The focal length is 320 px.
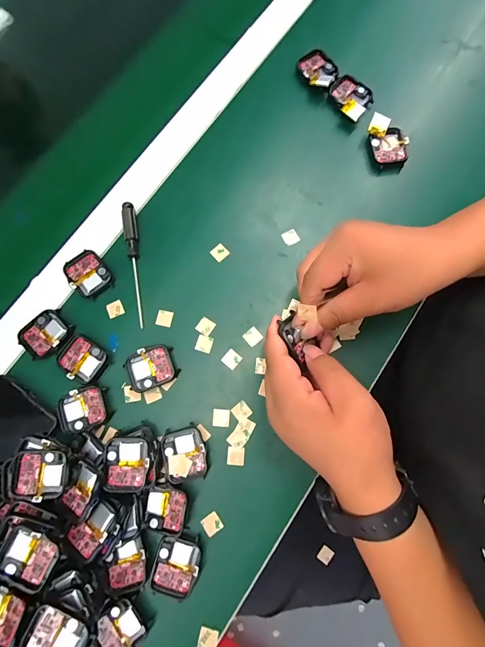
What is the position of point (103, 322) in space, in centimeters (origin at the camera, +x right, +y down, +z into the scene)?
(-13.8, -0.2, 32.6)

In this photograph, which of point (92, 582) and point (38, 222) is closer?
point (92, 582)

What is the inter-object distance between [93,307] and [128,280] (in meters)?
0.04

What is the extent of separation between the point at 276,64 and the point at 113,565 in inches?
21.87

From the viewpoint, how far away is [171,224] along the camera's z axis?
340 millimetres

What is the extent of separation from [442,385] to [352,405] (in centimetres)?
11.0

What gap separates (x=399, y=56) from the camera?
42.4cm

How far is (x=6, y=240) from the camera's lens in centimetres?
35.4

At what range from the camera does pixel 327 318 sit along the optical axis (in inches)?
10.34

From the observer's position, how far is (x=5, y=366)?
0.32m

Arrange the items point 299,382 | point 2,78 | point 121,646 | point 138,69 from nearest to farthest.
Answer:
point 299,382, point 121,646, point 138,69, point 2,78

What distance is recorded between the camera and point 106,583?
27.1cm

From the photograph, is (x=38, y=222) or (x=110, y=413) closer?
(x=110, y=413)

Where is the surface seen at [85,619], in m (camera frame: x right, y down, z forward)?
(-0.114, 0.215, 0.241)

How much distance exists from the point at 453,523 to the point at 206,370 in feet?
0.75

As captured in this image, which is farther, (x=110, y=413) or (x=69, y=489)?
(x=110, y=413)

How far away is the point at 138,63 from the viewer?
0.36 meters

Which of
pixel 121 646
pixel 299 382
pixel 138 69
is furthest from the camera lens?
pixel 138 69

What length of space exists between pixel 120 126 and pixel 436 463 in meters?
0.45

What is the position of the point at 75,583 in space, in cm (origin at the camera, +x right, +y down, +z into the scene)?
(-12.8, 20.0, 25.6)

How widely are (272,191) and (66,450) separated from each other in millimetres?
320

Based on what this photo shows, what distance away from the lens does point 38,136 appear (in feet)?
2.87

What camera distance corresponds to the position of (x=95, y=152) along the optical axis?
14.23 inches
